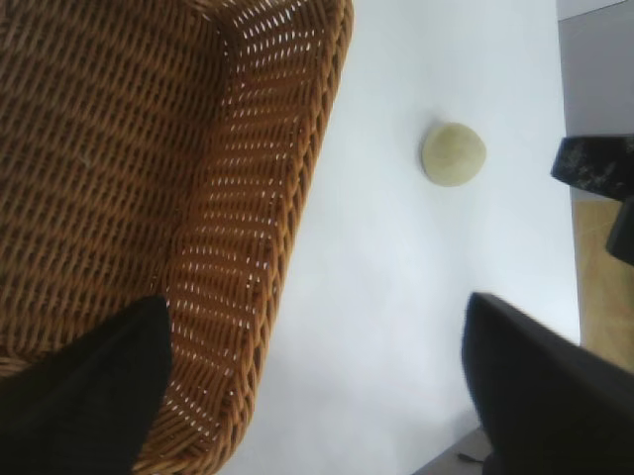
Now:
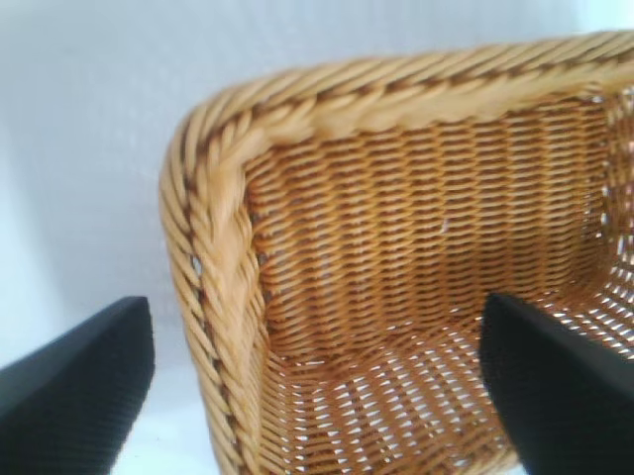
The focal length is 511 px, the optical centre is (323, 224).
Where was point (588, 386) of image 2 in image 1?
on the gripper
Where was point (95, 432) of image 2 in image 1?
on the gripper
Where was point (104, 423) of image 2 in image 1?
on the gripper
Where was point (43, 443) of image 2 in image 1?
on the gripper
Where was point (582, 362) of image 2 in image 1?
on the gripper
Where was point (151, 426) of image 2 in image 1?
out of view
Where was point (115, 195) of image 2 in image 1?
out of view
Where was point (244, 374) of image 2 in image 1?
out of view
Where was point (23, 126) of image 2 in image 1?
out of view
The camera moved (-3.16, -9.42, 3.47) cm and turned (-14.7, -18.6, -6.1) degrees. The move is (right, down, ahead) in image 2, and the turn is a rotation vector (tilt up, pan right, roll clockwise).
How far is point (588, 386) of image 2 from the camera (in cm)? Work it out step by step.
In image 1: it moves with the camera, so can't triangulate
Estimated depth ≈ 8.1 cm
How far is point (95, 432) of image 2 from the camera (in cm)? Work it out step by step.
In image 1: it moves with the camera, so can't triangulate
Estimated depth ≈ 9.6 cm
